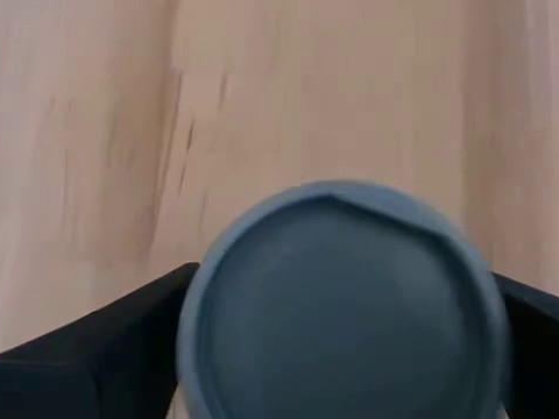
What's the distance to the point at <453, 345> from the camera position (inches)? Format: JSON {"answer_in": 3.1}
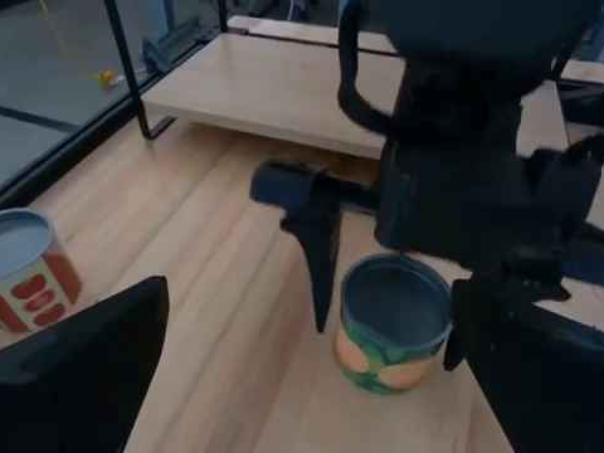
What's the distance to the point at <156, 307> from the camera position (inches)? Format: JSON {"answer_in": 3.7}
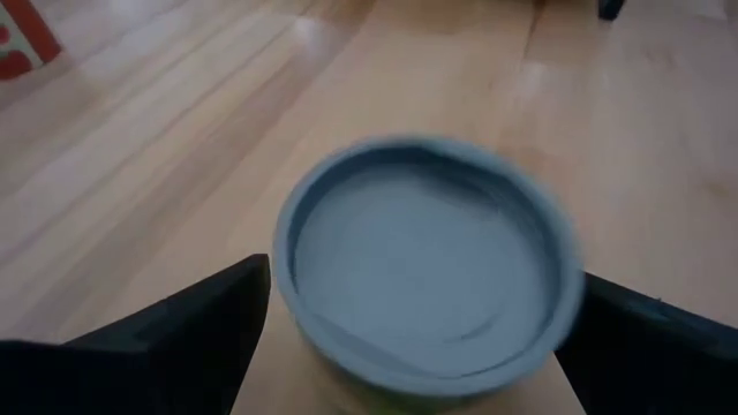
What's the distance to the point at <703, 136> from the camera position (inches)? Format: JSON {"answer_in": 7.7}
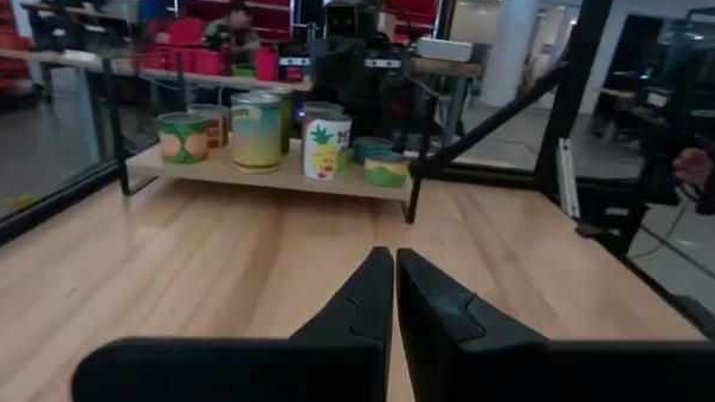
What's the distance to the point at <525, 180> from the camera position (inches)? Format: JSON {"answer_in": 29.4}
